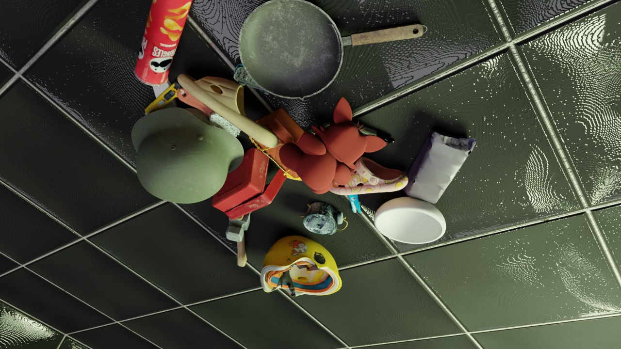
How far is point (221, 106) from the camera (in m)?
0.92
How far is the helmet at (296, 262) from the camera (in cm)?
133.2
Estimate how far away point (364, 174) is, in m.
1.02
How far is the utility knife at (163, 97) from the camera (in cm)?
103.8
